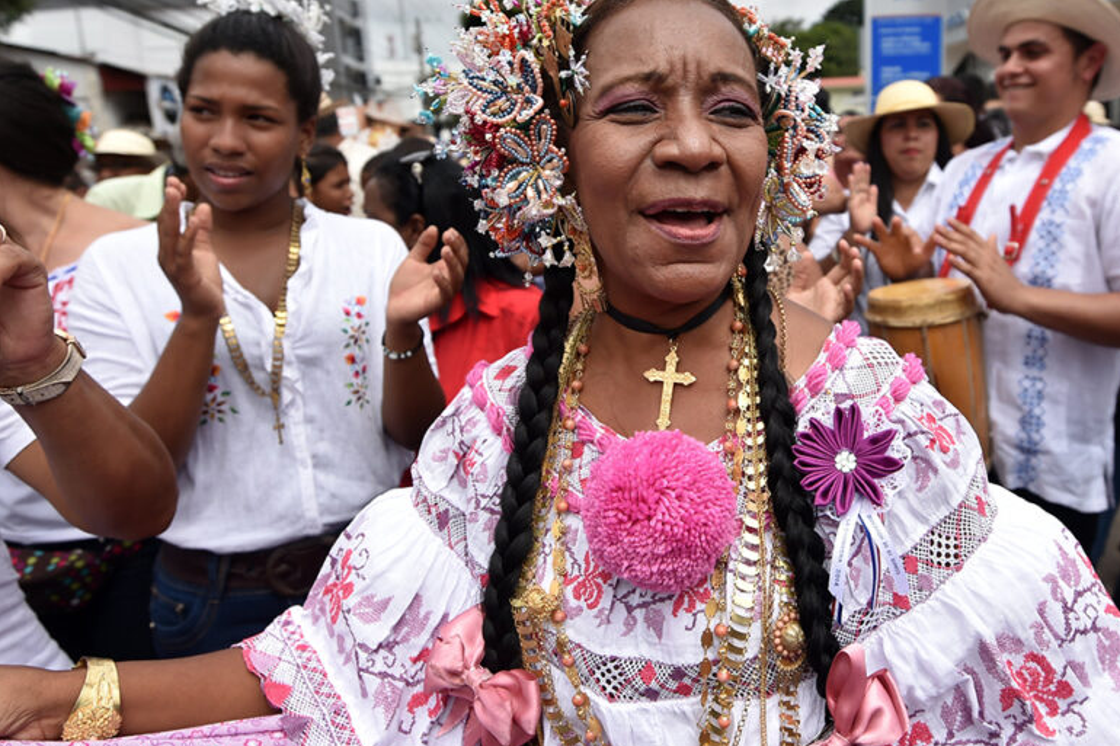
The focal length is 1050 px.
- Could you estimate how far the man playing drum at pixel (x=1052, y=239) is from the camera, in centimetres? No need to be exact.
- From where the picture was taken, the man playing drum at pixel (x=1052, y=239) is about 170 cm away.
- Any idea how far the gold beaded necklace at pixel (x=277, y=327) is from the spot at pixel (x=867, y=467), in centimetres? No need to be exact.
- Straight-line distance, the gold beaded necklace at pixel (x=277, y=327) to the spot at pixel (x=867, y=467): 85 cm.
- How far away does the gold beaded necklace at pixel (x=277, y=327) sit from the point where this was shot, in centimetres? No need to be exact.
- The gold beaded necklace at pixel (x=277, y=327) sits 133 cm from the camera.
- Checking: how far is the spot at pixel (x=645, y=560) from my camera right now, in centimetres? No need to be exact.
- The depth at the spot at pixel (x=645, y=560) is 79 cm.
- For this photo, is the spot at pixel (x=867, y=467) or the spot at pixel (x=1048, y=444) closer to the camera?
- The spot at pixel (x=867, y=467) and the spot at pixel (x=1048, y=444) differ in depth, and the closer of them is the spot at pixel (x=867, y=467).
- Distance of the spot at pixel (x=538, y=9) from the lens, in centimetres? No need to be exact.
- Relative to the camera, the spot at pixel (x=538, y=9) sits at a depth of 90 cm.
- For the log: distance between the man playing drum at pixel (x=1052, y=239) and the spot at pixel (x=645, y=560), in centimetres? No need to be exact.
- The Euclidean distance from the man playing drum at pixel (x=1052, y=239) to the spot at pixel (x=645, y=560) measures 116 cm.
